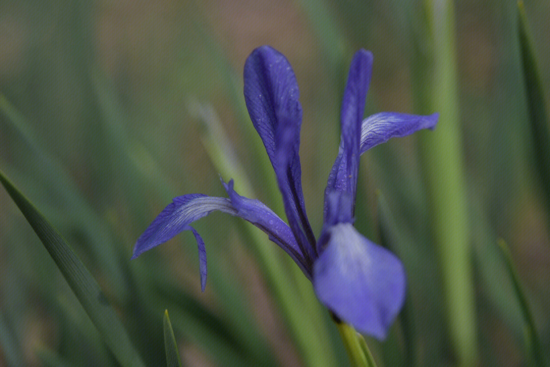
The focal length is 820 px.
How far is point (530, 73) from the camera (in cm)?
18.5
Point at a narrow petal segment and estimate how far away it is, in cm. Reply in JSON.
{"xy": [280, 131], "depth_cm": 14.3}
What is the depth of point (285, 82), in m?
0.15
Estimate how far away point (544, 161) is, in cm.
19.6
